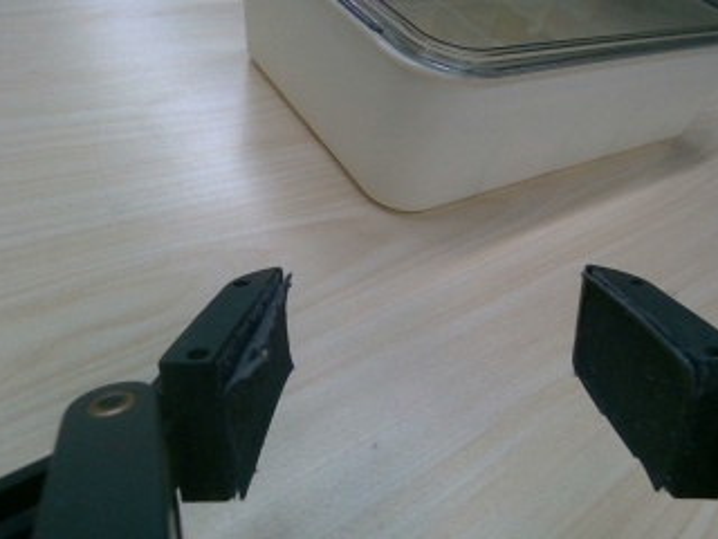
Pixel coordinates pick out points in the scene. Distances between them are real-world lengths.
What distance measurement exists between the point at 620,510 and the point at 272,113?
0.826 ft

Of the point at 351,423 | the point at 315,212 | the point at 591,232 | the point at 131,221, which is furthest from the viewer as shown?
the point at 591,232

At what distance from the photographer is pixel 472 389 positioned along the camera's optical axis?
182mm

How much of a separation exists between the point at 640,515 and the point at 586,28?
34.2 centimetres

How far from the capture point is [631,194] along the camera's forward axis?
0.949 ft

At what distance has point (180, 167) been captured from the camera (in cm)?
23.9

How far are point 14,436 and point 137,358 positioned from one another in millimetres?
39

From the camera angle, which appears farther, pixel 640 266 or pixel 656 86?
pixel 656 86

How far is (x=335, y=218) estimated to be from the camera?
232 millimetres

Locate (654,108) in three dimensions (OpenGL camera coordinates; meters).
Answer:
(0.182, 0.099, -0.289)

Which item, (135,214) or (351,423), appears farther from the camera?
(135,214)

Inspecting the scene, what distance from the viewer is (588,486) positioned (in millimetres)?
163

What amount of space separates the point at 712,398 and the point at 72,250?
0.690ft

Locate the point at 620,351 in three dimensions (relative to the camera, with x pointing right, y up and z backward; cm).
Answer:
(4.5, -1.4, -8.2)

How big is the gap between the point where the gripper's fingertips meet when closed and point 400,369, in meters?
0.076

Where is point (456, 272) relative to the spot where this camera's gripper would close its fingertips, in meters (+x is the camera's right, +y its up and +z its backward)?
(0.029, 0.006, -0.108)

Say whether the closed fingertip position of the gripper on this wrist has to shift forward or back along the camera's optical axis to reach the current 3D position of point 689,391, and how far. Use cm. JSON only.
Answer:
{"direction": "back", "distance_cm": 4.8}

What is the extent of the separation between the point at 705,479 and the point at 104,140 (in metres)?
0.265

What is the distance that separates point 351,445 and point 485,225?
0.135 m

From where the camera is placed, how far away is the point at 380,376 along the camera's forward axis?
0.590ft

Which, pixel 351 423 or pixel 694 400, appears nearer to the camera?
pixel 694 400

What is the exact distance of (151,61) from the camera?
0.299 metres

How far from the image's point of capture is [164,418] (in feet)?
0.223

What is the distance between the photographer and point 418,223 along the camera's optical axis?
0.786 feet

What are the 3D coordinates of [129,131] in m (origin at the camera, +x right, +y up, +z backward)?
(-0.115, 0.070, -0.251)

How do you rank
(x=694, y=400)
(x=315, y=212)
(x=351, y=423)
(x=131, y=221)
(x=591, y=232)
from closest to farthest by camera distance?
1. (x=694, y=400)
2. (x=351, y=423)
3. (x=131, y=221)
4. (x=315, y=212)
5. (x=591, y=232)

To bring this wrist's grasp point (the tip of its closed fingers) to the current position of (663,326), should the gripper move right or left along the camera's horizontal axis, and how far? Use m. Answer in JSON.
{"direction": "right", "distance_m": 0.031}
